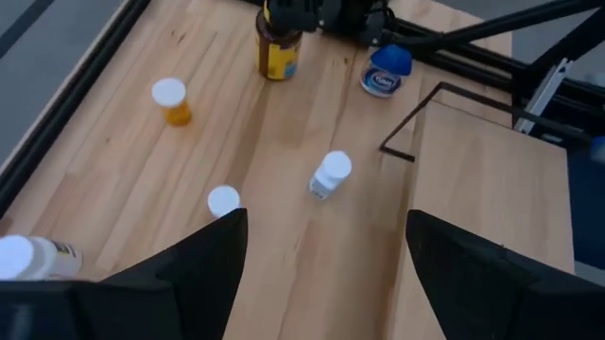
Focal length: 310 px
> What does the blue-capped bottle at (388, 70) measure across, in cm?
My estimate is 6.4 centimeters.
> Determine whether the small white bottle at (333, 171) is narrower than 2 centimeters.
no
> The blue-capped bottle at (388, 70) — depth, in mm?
About 497 millimeters from the camera.
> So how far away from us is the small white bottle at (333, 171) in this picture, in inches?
That's 15.9 inches.
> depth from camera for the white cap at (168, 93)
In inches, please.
Roughly 16.7 inches.
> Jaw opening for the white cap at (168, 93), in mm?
Maybe 44 millimeters.
